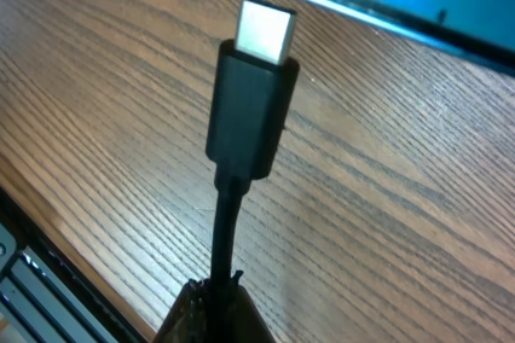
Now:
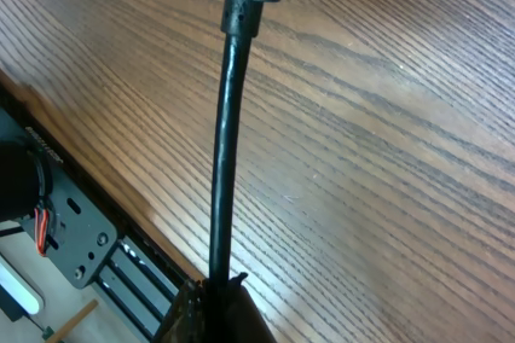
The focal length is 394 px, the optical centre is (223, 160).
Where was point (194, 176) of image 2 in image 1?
[103, 184]
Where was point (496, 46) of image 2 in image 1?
[402, 65]
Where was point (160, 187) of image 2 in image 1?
[67, 194]
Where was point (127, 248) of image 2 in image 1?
[29, 259]
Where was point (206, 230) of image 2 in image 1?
[115, 240]
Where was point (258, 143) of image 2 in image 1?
[169, 151]
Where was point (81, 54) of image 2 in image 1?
out of view
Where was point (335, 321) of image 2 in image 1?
hidden
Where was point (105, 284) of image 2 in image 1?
[5, 297]
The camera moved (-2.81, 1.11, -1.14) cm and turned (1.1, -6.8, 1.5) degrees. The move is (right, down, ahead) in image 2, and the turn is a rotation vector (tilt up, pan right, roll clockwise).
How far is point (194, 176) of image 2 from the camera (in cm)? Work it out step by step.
Same point in image 1: (103, 184)
Lens distortion: small
Without the rotation = (103, 184) rotated by (-1.1, 6.8, -1.5) degrees = (153, 193)
Disparity in x = 153 − 194 = -41 px
Pixels from centre = 153 − 223 = -70 px
Depth = (focal length × move right − pixels from centre × move ahead) ÷ disparity = (394 × (-2.81) − (-70) × (-1.14)) ÷ (-41) = (-1107.14 − 79.8) ÷ (-41) = -1186.94 ÷ (-41) = 28.9 cm
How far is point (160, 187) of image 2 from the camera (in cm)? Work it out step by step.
Same point in image 1: (67, 194)
Lens distortion: small
Without the rotation = (67, 194) rotated by (-1.1, 6.8, -1.5) degrees = (120, 204)
Disparity in x = 120 − 160 = -40 px
Pixels from centre = 120 − 223 = -103 px
Depth = (focal length × move right − pixels from centre × move ahead) ÷ disparity = (394 × (-2.81) − (-103) × (-1.14)) ÷ (-40) = (-1107.14 − 117.42) ÷ (-40) = -1224.56 ÷ (-40) = 30.6 cm
